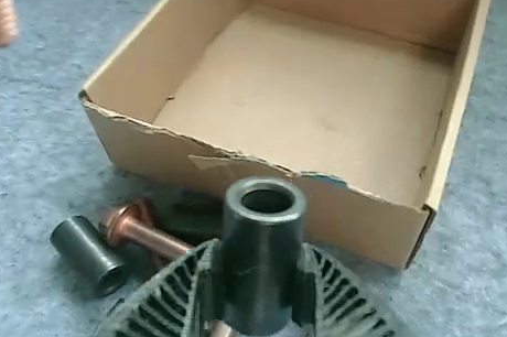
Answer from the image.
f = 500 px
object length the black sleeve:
0.037 m.
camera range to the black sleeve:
0.107 m.
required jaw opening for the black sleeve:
0.019 m.
